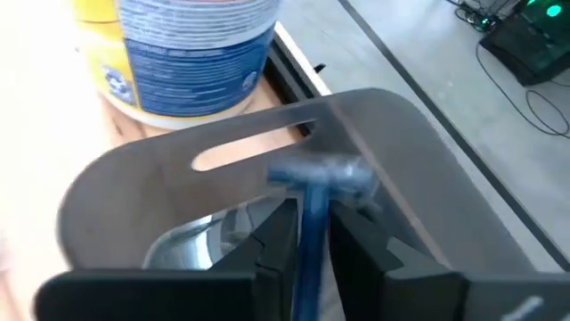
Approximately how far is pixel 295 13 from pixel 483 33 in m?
1.501

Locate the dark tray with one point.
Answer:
[402,160]

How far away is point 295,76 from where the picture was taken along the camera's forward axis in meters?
0.209

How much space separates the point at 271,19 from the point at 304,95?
0.236 ft

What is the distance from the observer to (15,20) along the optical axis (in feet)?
0.632

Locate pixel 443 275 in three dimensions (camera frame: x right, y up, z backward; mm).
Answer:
(22, -16, -40)

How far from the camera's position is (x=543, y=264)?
1.306 meters

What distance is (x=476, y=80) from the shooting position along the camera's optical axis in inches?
72.38

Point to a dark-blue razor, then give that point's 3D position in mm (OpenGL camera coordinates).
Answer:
(311, 241), at (8, -26, -95)

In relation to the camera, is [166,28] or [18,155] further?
[18,155]

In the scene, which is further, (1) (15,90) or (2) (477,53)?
(2) (477,53)

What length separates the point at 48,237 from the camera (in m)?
0.140

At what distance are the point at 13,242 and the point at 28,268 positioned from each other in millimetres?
15

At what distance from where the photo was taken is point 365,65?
1.592 m

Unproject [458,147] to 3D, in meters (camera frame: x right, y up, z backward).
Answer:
(0.904, 0.074, -1.506)

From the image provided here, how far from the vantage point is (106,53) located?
0.140m

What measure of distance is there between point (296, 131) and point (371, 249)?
0.145m

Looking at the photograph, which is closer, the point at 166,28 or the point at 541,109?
the point at 166,28

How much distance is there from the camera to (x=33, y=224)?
14.0 centimetres

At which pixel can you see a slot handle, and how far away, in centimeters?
[254,146], 19.3 centimeters
